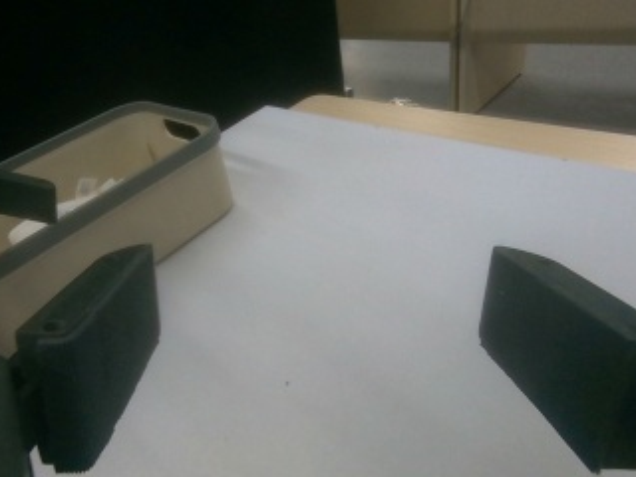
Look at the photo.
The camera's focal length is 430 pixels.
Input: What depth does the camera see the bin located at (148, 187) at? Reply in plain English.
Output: Its depth is about 347mm.
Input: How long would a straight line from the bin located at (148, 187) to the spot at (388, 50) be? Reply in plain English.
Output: About 2712mm apart.
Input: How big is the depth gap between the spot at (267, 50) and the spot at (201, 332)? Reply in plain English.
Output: By about 890mm.
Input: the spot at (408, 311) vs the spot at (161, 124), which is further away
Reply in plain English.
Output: The more distant is the spot at (161, 124).
